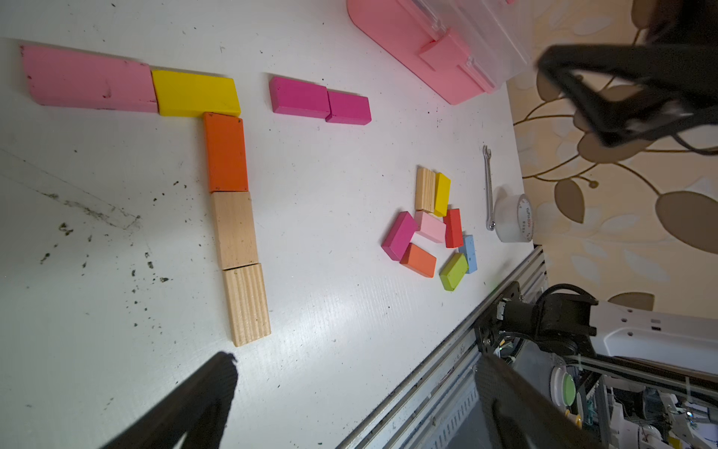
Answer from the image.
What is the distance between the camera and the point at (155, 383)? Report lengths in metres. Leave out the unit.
0.182

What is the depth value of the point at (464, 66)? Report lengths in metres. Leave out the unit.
0.358

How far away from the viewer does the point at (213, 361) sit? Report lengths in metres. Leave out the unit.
0.085

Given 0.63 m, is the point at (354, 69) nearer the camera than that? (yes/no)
yes

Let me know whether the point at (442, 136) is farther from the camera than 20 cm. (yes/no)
yes

